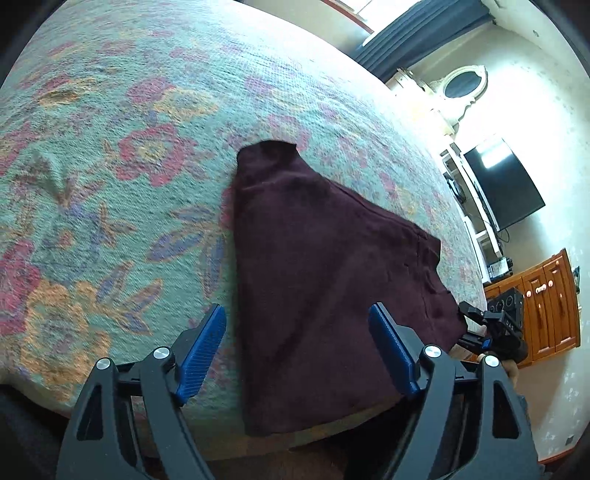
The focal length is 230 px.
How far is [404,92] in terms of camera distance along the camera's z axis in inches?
79.49

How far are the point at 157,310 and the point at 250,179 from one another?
0.395 feet

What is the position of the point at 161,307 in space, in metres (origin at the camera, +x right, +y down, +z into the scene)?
(-0.078, 0.035, 0.111)

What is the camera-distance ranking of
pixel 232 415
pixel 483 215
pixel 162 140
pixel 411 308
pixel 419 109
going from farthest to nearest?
pixel 419 109 > pixel 483 215 > pixel 411 308 > pixel 162 140 > pixel 232 415

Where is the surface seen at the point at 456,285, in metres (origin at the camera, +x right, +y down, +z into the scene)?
(0.361, 0.087, 0.410)

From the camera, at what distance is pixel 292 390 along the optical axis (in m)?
0.128

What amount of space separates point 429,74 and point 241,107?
339.7cm

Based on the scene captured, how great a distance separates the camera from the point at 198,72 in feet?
0.695

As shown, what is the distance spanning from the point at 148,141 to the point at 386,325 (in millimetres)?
209

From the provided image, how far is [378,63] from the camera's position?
2.080 metres

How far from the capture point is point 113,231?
10.7cm

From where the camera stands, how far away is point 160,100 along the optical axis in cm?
16.3

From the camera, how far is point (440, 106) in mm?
1872

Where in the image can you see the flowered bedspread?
(111, 155)

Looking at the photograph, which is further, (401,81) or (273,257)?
(401,81)

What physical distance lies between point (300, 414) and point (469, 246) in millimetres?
844

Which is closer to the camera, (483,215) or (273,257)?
(273,257)

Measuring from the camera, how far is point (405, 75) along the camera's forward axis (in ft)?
6.512
